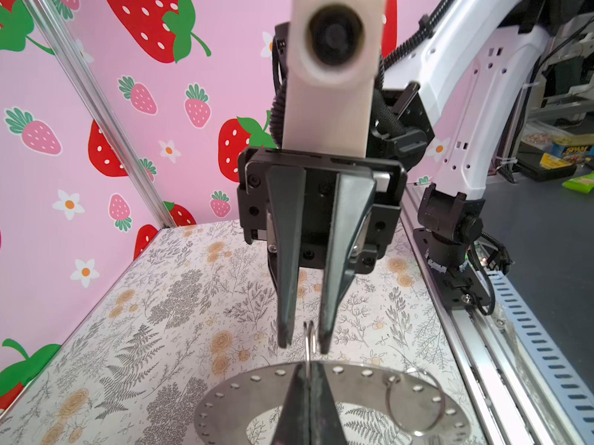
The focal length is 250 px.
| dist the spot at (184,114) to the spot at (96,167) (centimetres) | 25.6 |
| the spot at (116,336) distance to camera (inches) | 19.8 |
